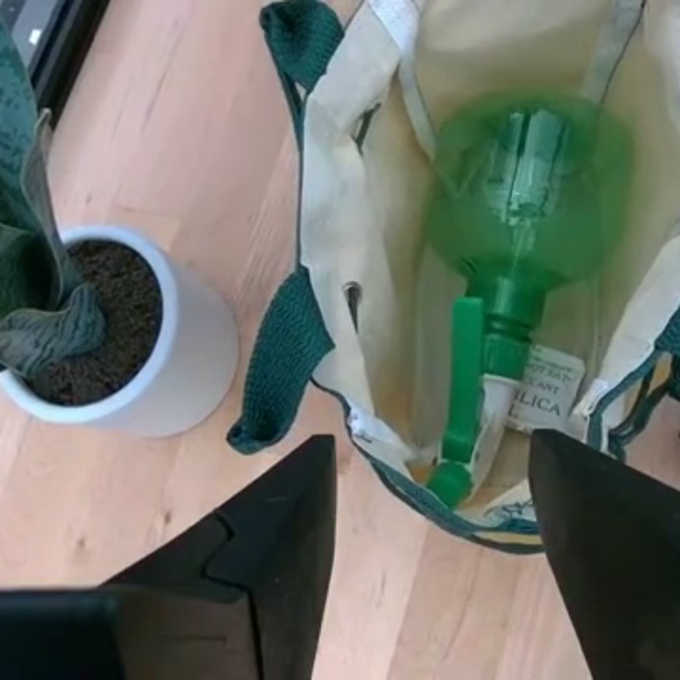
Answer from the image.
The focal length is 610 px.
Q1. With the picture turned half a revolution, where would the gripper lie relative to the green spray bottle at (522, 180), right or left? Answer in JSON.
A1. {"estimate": "right"}

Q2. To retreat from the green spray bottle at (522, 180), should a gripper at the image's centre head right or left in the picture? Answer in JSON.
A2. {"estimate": "left"}

